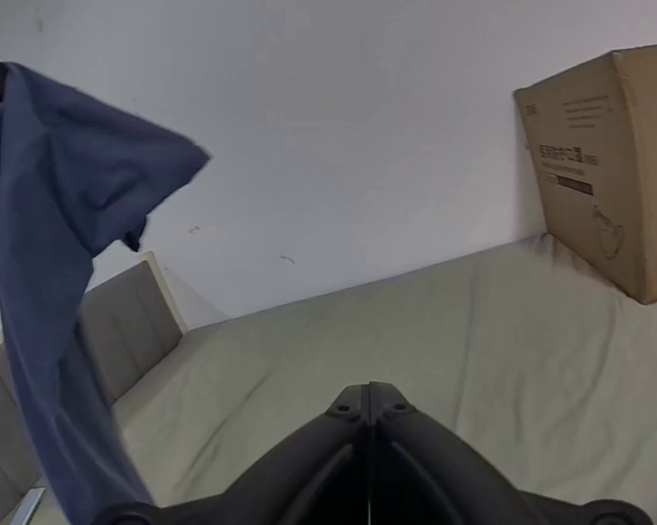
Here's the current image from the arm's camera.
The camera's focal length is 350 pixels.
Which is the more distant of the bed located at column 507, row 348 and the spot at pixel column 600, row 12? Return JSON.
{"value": "spot at pixel column 600, row 12"}
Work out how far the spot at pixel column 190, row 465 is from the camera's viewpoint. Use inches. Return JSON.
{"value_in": 23.1}
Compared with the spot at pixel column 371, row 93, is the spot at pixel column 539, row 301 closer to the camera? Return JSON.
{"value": true}
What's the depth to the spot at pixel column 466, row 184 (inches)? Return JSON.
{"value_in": 41.8}
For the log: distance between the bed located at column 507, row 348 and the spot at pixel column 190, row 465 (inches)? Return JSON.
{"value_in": 26.1}
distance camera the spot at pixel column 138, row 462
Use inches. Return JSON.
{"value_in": 24.8}
